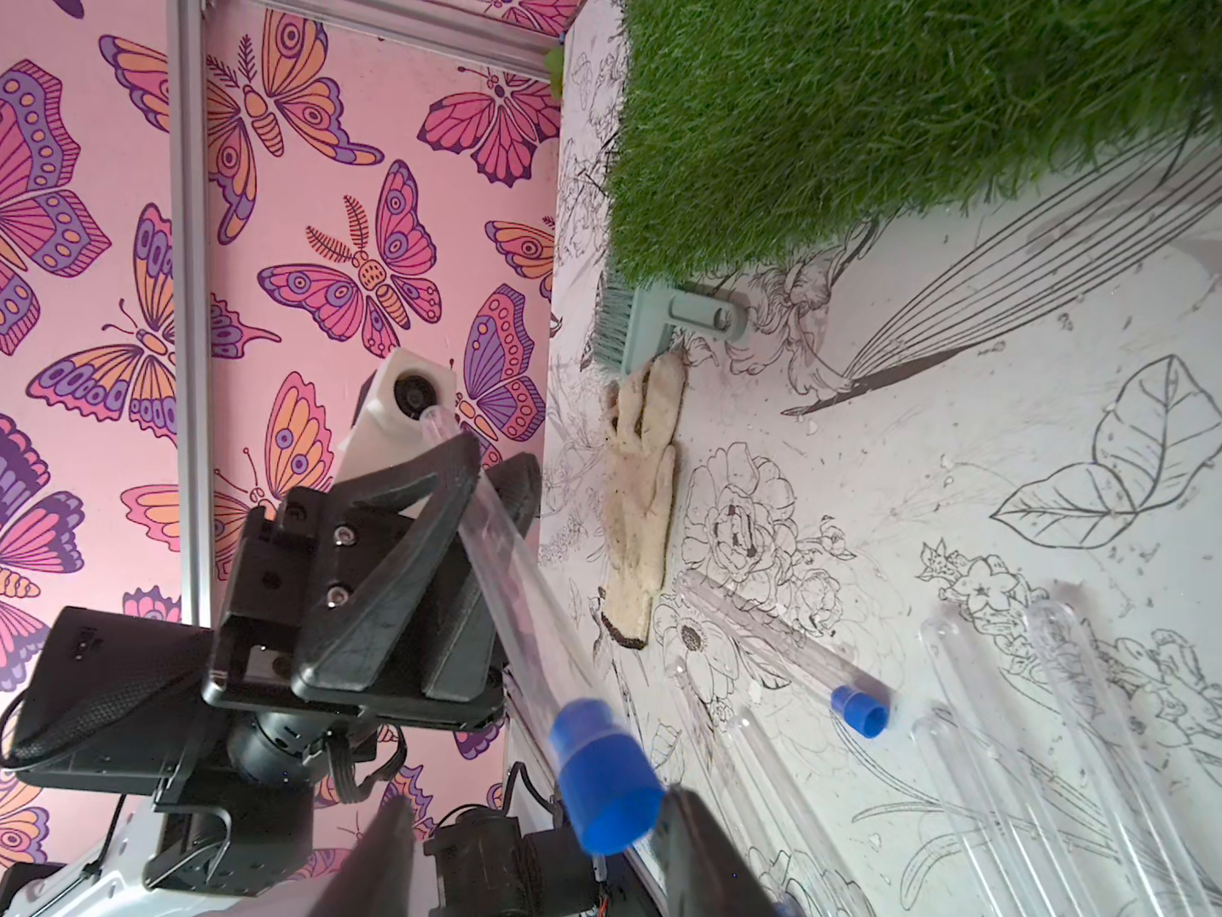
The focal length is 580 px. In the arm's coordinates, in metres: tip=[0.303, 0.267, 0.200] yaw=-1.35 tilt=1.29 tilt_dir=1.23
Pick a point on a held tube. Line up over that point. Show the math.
Held tube: pixel (514, 603)
Spot straight below the gripper: (1220, 724)
Gap right in the image ≈ -0.034 m
Gap up in the image ≈ 0.032 m
Image right, in the arm's axes = (cos(yaw), sin(yaw)) = (cos(-1.35), sin(-1.35)) = (0.219, -0.976)
Image up, in the arm's axes = (-sin(yaw), cos(yaw)) = (0.976, 0.219)
Move = gap right × image right + gap up × image up = -0.034 × (0.219, -0.976) + 0.032 × (0.976, 0.219) = (0.024, 0.040) m
Goal = tip + move = (0.303, 0.267) + (0.024, 0.040) = (0.327, 0.307) m
Length of the move = √(0.024² + 0.040²) = 0.047 m
Lined up to begin with (within 0.02 m)? 0.047 ≥ 0.02, so no
